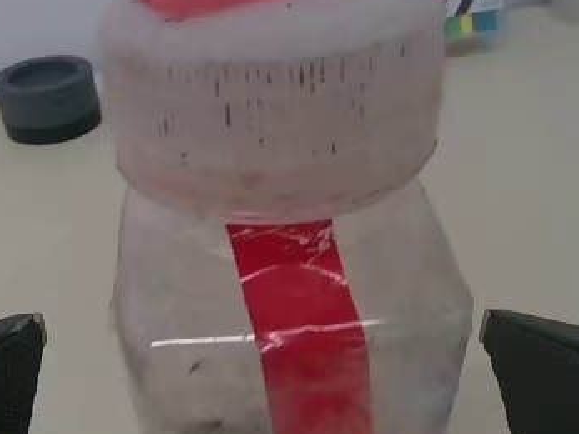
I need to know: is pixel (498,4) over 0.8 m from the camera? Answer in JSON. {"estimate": false}
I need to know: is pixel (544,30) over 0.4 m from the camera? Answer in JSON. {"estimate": true}
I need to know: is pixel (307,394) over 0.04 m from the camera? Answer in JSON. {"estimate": true}
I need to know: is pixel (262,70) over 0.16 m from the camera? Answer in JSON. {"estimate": false}
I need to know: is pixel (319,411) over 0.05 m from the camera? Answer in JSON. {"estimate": true}
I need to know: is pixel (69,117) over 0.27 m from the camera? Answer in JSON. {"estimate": true}
